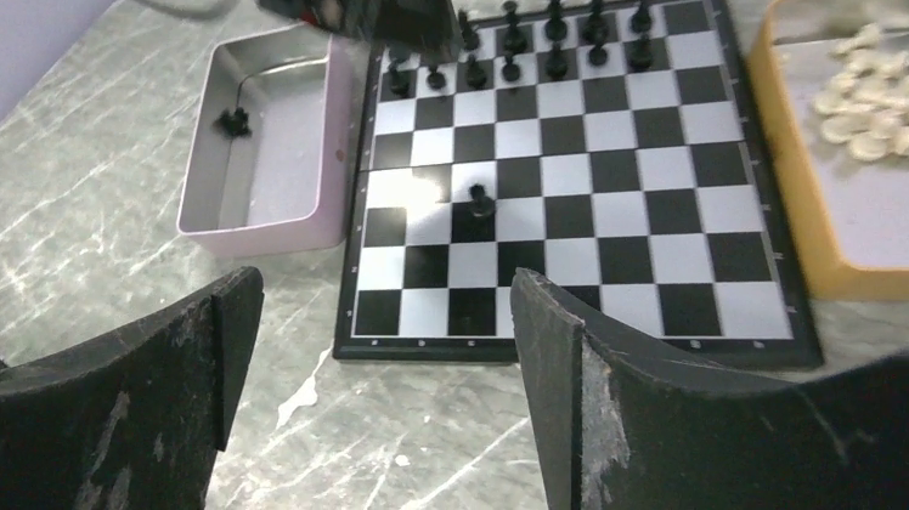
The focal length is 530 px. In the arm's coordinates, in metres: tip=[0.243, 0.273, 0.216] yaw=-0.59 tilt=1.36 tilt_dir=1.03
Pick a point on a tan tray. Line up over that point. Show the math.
Tan tray: pixel (845, 194)
Going straight down, the gripper lands at: (484, 397)
Error right in the picture: about 0.231 m
Error up in the picture: about 0.108 m
Picture right, in the arm's axes = (cos(yaw), sin(yaw)) = (cos(-0.59), sin(-0.59)) = (0.831, -0.556)
Picture up, in the arm's axes = (-sin(yaw), cos(yaw)) = (0.556, 0.831)
Move = error right * picture right + error up * picture up = 0.231 * (0.831, -0.556) + 0.108 * (0.556, 0.831) = (0.252, -0.039) m
Target = tip + move = (0.243, 0.273) + (0.252, -0.039) = (0.495, 0.234) m
Length of the move = sqrt(0.252^2 + (-0.039)^2) = 0.255 m
Lined up already (within 0.02 m)? 0.255 >= 0.02, so no
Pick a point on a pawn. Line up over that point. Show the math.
Pawn: pixel (512, 72)
Going straight down, the gripper lands at: (484, 397)
Error right in the picture: about 0.041 m
Error up in the picture: about 0.232 m
Picture right, in the arm's axes = (cos(yaw), sin(yaw)) = (cos(-0.59), sin(-0.59)) = (0.831, -0.556)
Picture up, in the arm's axes = (-sin(yaw), cos(yaw)) = (0.556, 0.831)
Move = error right * picture right + error up * picture up = 0.041 * (0.831, -0.556) + 0.232 * (0.556, 0.831) = (0.163, 0.170) m
Target = tip + move = (0.243, 0.273) + (0.163, 0.170) = (0.406, 0.443) m
Length of the move = sqrt(0.163^2 + 0.170^2) = 0.236 m
Lined up already (within 0.02 m)? 0.236 >= 0.02, so no
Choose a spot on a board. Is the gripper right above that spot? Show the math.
Board: pixel (616, 154)
Going straight down, the gripper lands at: (484, 397)
Error right in the picture: about 0.103 m
Error up in the picture: about 0.150 m
Picture right, in the arm's axes = (cos(yaw), sin(yaw)) = (cos(-0.59), sin(-0.59)) = (0.831, -0.556)
Picture up, in the arm's axes = (-sin(yaw), cos(yaw)) = (0.556, 0.831)
Move = error right * picture right + error up * picture up = 0.103 * (0.831, -0.556) + 0.150 * (0.556, 0.831) = (0.169, 0.067) m
Target = tip + move = (0.243, 0.273) + (0.169, 0.067) = (0.412, 0.340) m
Length of the move = sqrt(0.169^2 + 0.067^2) = 0.182 m
Lined up (within 0.02 m)? 0.182 >= 0.02, so no
